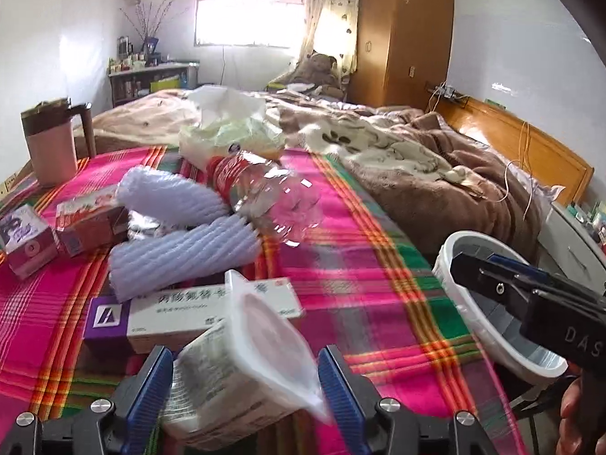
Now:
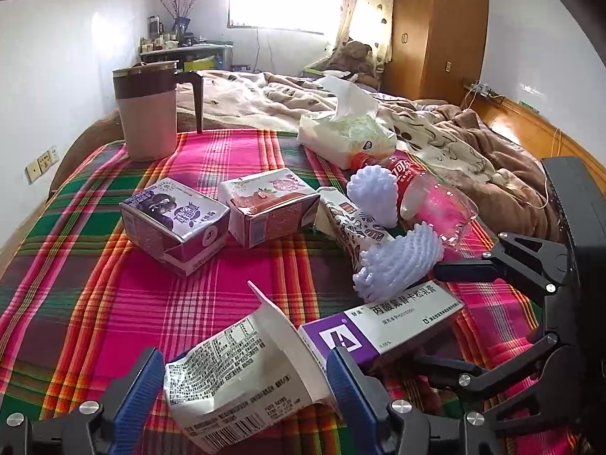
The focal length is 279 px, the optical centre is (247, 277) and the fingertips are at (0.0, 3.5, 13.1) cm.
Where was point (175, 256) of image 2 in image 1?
[11, 265]
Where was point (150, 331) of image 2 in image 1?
out of view
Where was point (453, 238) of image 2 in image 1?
[284, 232]
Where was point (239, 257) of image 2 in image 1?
[63, 264]
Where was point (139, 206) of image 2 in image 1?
out of view
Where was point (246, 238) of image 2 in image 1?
[65, 248]
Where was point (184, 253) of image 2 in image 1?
[12, 263]
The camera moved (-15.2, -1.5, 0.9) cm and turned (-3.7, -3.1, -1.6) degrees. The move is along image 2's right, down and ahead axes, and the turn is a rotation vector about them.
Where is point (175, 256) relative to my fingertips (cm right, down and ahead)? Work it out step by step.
Match in image 1: (11, 265)
Lens distortion: too large to triangulate
Estimated depth ~ 18.2 cm
Right of the camera = (x - centre x) * depth / focal length = (175 - 247) * 18.2 / 279 = -4.7 cm
Down from the camera = (y - centre y) * depth / focal length = (256 - 277) * 18.2 / 279 = -1.4 cm
Offset = (right, down, depth) - fingertips = (-4.7, -1.4, 18.2) - (0.0, 3.5, 13.1) = (-4.7, -4.9, 5.1) cm
Between the fingers? no
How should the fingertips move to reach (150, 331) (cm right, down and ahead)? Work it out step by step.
Match in image 1: out of view, so can't triangulate
Estimated depth ~ 16.6 cm
Right of the camera ~ -6.1 cm
Down from the camera ~ 3.3 cm
Offset = (right, down, depth) - fingertips = (-6.1, 3.3, 16.6) - (0.0, 3.5, 13.1) = (-6.1, -0.2, 3.5) cm
Between the fingers? no
